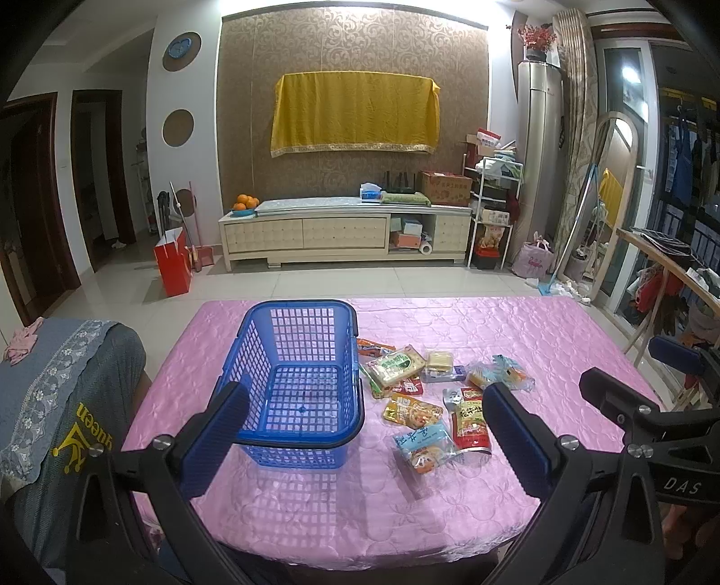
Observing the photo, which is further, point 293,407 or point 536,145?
point 536,145

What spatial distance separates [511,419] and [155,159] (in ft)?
8.024

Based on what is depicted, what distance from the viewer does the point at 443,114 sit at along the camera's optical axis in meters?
1.588

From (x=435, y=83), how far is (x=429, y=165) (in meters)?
0.655

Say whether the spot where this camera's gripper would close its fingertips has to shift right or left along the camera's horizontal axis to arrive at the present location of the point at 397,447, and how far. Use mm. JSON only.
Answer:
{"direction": "right", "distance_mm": 47}

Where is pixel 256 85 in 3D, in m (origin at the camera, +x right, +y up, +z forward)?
(-0.747, 1.499, 1.358)

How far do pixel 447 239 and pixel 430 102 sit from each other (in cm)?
98.6

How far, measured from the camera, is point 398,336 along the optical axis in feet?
1.853

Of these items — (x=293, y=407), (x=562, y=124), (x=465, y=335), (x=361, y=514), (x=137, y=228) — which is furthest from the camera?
(x=137, y=228)

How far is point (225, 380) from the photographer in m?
0.293

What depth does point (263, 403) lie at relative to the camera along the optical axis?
0.403 meters

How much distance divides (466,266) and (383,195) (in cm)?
76.8

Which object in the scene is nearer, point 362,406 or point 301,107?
point 362,406

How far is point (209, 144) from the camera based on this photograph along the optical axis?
59.62 inches

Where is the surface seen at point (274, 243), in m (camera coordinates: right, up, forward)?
(-0.574, 0.371, 1.670)

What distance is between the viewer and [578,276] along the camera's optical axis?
1.785 metres

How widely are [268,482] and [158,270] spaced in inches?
85.72

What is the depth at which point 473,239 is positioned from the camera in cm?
175.8

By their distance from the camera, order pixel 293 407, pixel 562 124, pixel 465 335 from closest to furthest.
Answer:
pixel 293 407 → pixel 465 335 → pixel 562 124

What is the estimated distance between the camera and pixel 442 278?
66.96 inches

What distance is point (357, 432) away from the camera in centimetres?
24.8

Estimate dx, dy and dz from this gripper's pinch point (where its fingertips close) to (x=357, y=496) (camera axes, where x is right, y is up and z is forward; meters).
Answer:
(-0.008, -0.210, 0.154)

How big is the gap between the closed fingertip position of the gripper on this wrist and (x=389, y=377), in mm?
328

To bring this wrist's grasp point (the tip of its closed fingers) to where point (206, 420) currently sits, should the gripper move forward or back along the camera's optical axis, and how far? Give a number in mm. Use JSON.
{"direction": "back", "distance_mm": 54}

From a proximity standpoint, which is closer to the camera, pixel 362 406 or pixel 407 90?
pixel 362 406

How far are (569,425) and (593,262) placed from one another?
254.0 centimetres

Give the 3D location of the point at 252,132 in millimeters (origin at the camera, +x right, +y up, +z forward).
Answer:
(-786, 1191, 1552)
